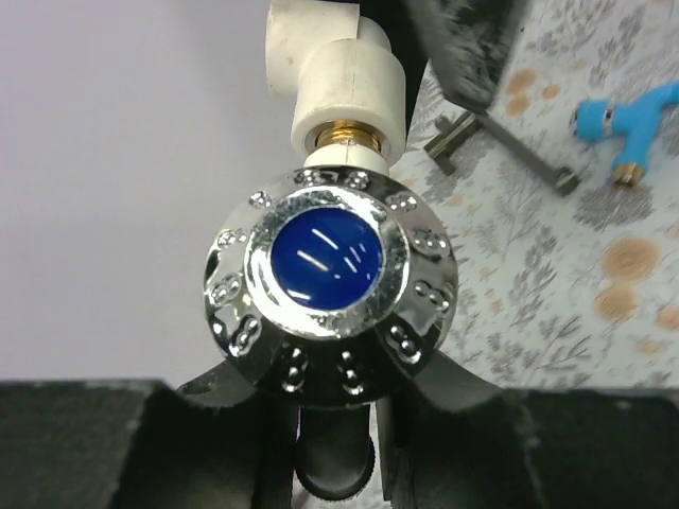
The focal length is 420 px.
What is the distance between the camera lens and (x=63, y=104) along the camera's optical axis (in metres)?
0.53

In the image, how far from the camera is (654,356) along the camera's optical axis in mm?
299

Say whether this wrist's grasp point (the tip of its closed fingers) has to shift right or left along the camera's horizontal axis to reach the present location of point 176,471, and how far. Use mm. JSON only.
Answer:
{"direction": "left", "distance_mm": 17}

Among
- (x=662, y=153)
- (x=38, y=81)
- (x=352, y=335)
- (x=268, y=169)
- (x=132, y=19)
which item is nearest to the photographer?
(x=352, y=335)

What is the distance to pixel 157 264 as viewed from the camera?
622 mm

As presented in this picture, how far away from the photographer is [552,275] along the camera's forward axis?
37.9cm

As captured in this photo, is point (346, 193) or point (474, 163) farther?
point (474, 163)

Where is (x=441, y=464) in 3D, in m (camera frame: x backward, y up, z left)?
(-0.068, -0.035, -0.016)

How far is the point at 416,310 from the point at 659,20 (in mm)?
530

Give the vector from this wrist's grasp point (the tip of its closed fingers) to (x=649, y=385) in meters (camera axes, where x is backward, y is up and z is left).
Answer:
(-0.144, -0.073, -0.218)

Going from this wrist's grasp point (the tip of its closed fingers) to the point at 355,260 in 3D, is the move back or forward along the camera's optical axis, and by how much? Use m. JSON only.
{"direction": "back", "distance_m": 0.071}

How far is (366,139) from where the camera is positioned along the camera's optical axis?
0.12 metres

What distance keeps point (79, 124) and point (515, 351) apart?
0.59 metres

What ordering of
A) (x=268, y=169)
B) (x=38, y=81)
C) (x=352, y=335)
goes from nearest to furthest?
(x=352, y=335) < (x=38, y=81) < (x=268, y=169)

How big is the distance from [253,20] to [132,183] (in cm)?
32.5

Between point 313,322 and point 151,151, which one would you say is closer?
point 313,322

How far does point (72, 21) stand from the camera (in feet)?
1.71

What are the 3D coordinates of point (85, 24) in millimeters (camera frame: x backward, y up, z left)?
(-528, 297, 335)

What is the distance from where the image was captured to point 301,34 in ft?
0.45

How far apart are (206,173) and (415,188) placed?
32.6cm

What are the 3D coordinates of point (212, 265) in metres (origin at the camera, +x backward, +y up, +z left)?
(-0.082, -0.002, 0.026)

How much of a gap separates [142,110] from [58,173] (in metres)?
0.14

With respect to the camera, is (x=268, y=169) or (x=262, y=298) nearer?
(x=262, y=298)

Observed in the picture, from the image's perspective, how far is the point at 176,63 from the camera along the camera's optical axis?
0.60m

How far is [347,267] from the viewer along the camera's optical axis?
3.08 inches

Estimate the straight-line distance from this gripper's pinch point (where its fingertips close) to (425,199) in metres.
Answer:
0.41

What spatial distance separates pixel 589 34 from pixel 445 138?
198mm
